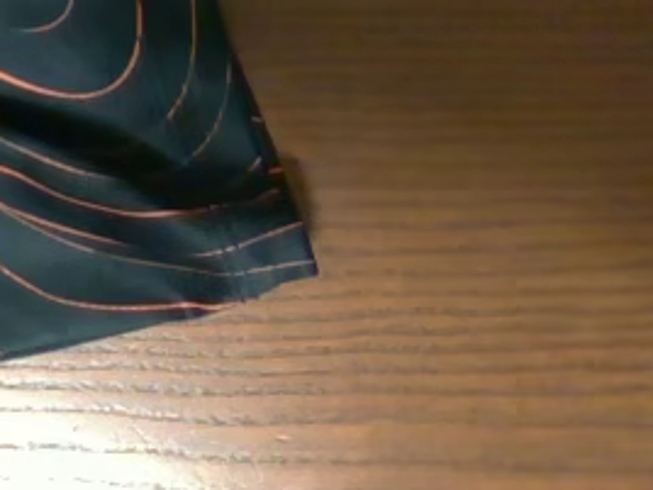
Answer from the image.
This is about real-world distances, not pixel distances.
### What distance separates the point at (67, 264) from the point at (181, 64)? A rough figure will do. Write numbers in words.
six centimetres

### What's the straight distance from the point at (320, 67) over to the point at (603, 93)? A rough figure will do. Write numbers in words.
seven centimetres

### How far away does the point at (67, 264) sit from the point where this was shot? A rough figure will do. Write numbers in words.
nineteen centimetres

